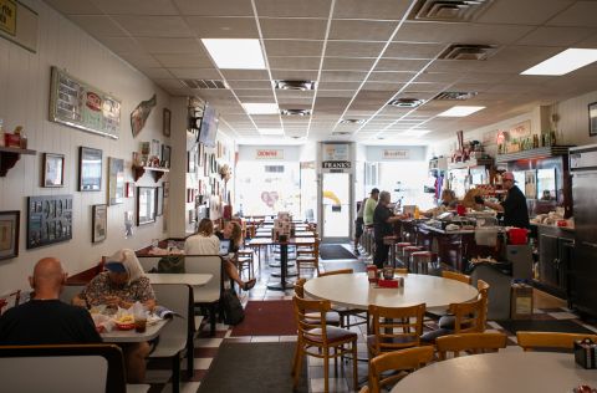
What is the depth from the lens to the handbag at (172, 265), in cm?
512.1
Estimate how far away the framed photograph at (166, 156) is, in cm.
719.5
